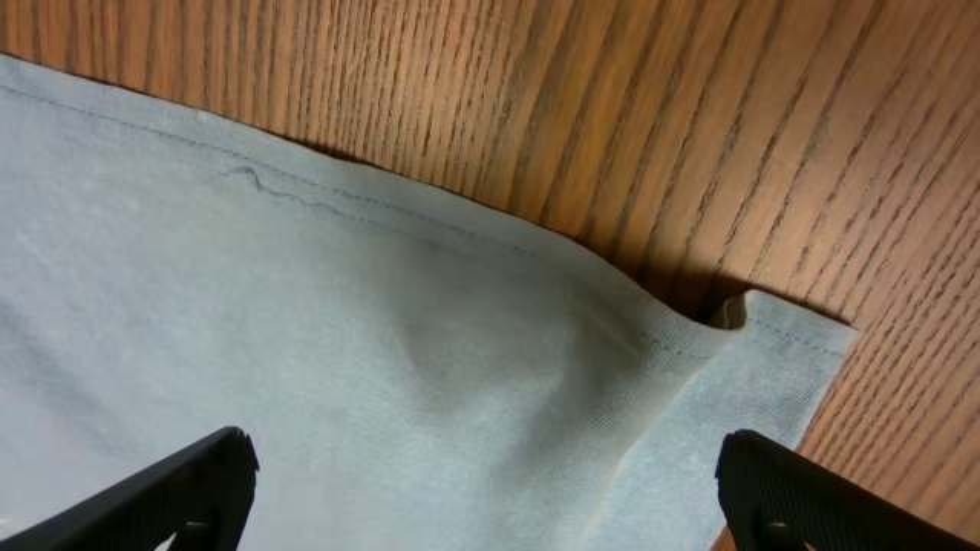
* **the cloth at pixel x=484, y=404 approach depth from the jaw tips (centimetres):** 6
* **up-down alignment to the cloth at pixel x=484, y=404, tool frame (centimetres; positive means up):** -4
